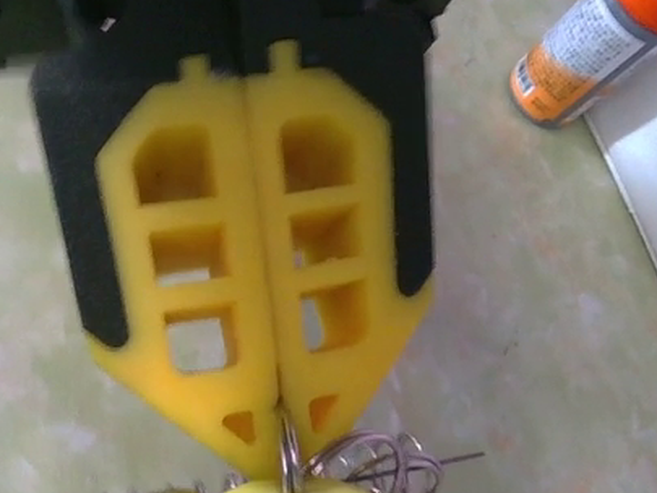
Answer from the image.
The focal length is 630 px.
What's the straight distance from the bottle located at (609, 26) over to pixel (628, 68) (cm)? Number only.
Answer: 3.1
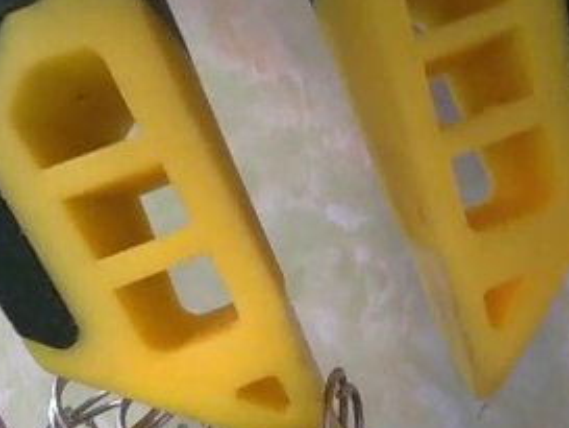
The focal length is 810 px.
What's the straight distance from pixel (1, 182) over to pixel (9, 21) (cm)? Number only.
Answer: 1.6
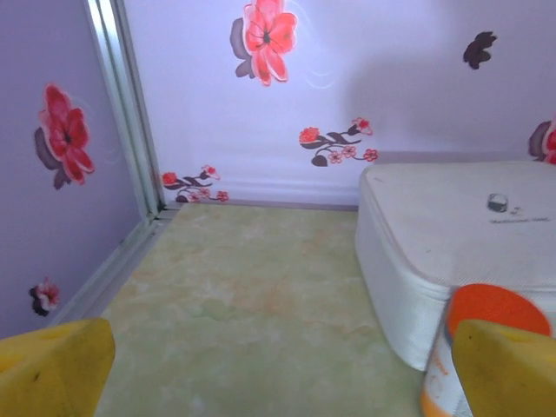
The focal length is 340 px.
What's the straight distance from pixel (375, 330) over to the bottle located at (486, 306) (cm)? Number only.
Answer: 13.7
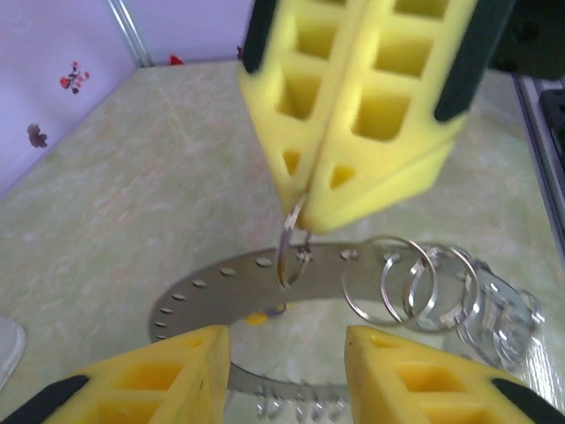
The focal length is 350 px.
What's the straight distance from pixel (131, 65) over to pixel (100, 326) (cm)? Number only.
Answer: 64.4
